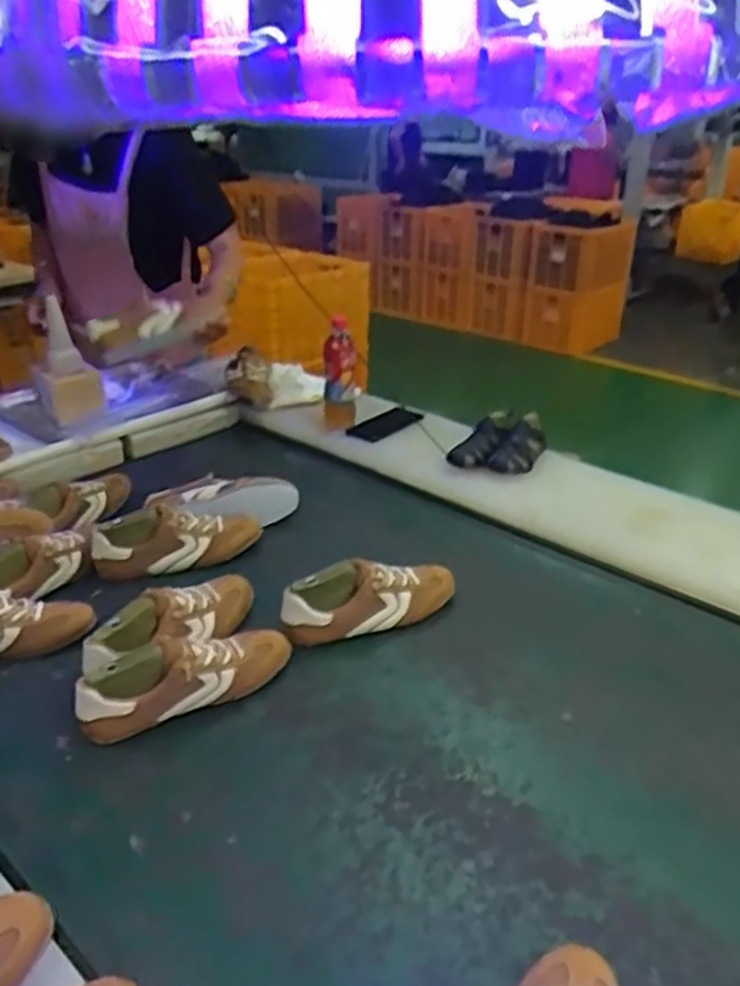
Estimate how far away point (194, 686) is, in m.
0.85
